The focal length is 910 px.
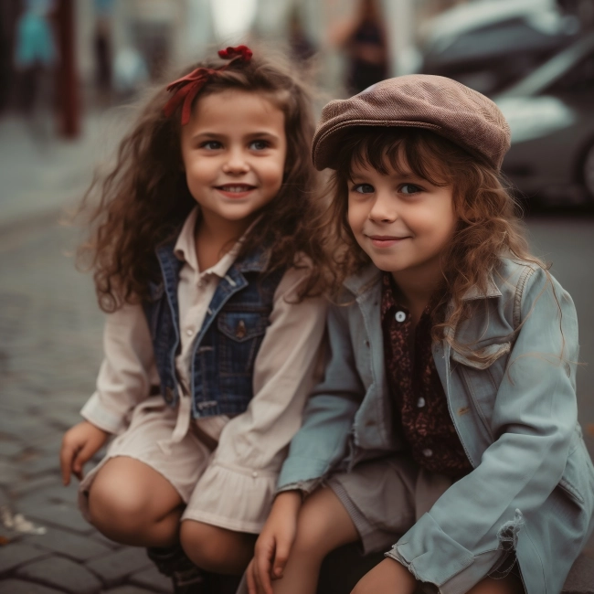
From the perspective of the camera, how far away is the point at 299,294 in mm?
2416

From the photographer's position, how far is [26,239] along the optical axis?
8.11 meters

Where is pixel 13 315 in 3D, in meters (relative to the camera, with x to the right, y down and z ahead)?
(-1.68, 0.11, 5.39)

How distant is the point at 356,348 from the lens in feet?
7.53

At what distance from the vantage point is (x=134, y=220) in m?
2.67

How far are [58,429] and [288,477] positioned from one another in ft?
5.53

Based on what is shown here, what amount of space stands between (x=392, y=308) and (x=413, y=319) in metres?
0.06

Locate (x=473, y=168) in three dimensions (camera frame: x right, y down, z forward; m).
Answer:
(0.40, -0.29, 2.04)

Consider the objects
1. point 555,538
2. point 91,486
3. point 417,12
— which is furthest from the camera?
point 417,12

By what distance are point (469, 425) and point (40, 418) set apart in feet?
7.20

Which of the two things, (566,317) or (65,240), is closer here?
(566,317)

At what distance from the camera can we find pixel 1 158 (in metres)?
12.0

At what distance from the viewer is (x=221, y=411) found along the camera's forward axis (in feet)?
8.11

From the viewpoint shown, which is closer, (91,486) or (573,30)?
(91,486)

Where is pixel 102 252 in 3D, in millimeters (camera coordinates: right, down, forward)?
(-576, -131, 2699)

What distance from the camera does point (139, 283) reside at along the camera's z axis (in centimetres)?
261

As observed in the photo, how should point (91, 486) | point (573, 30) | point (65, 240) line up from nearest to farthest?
point (91, 486)
point (65, 240)
point (573, 30)

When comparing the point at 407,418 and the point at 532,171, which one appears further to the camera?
the point at 532,171

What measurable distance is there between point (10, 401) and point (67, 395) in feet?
0.78

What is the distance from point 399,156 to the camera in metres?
2.02

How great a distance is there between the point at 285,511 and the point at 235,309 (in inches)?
23.0

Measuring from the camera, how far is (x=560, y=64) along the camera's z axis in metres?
8.45

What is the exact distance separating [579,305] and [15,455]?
3.36m
